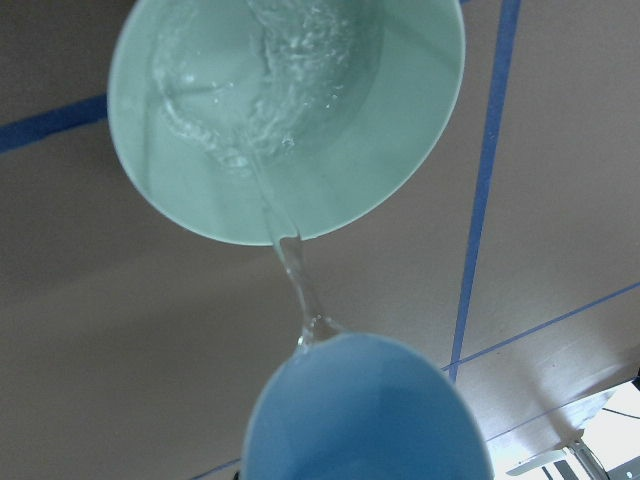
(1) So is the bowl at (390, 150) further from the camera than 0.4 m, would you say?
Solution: no
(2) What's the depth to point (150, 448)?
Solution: ~0.37 m
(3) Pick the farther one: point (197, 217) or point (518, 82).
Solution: point (518, 82)
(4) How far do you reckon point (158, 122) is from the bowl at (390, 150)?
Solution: ~0.09 m
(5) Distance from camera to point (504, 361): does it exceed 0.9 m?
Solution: no
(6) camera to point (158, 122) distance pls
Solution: ~0.17 m
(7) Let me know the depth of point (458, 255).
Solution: ~0.33 m
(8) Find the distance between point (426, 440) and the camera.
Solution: ~0.16 m
